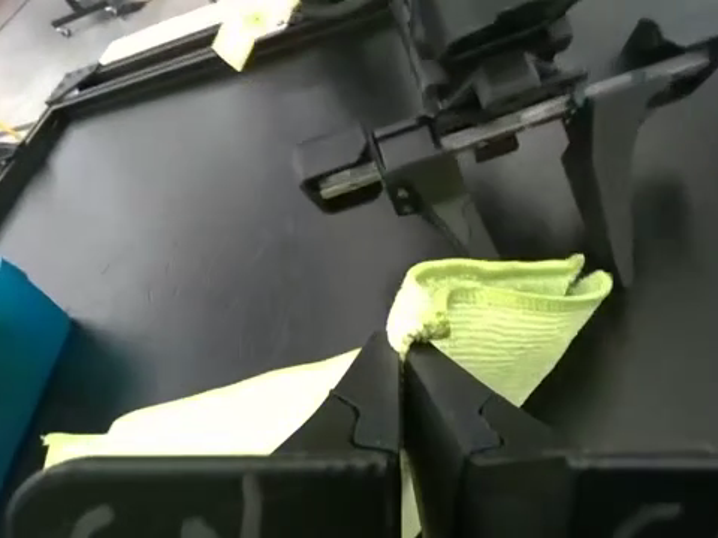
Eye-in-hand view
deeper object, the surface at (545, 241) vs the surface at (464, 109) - the surface at (545, 241)
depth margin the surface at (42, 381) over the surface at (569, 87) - 13.3 centimeters
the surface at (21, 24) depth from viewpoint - 458.8 centimeters
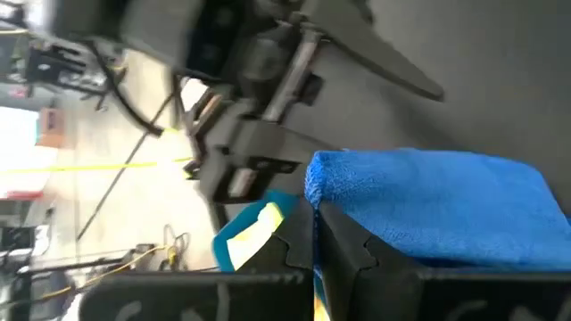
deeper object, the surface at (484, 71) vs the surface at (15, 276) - the surface at (15, 276)
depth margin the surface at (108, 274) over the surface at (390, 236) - 255.5 centimeters
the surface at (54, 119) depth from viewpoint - 529.0 centimeters
